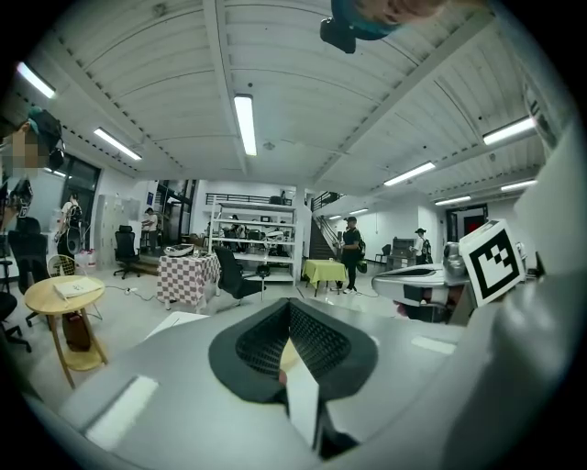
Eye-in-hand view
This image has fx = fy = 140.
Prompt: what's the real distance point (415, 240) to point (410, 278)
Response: 5.36 m

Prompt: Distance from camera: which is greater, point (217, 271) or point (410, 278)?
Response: point (217, 271)

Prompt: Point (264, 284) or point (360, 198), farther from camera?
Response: point (360, 198)

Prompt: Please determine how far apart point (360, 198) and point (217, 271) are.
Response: 5.49 m

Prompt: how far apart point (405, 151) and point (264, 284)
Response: 4.28 m

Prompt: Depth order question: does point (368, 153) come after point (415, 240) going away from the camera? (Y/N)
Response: N

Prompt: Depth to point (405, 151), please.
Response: 2.03 m

